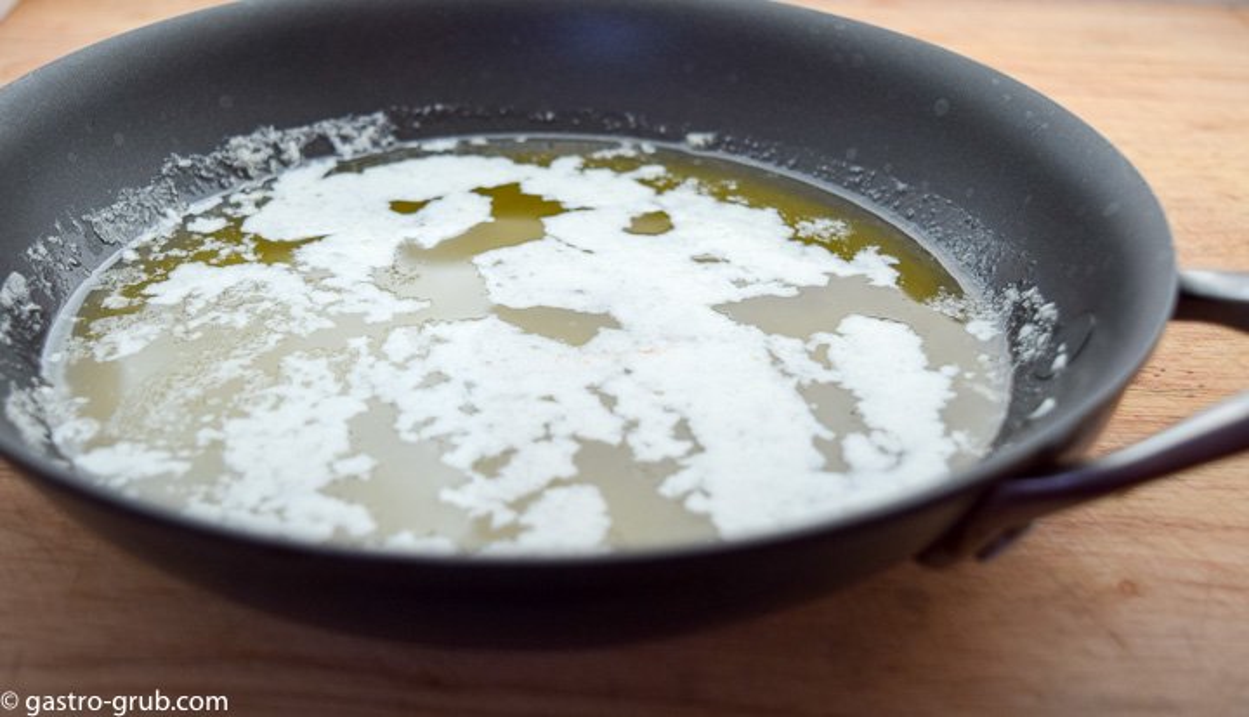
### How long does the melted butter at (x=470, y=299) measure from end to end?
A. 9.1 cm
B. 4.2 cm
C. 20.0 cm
C

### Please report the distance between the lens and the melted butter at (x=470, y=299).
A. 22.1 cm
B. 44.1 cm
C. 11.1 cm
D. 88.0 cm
B

